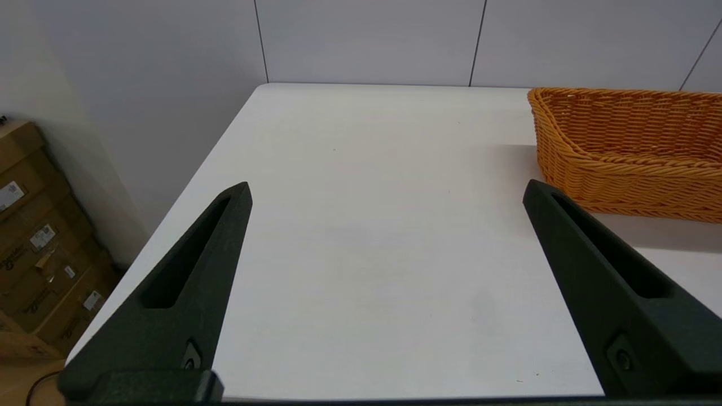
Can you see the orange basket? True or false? true
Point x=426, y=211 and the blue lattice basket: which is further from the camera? not in the image
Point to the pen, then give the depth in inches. not visible
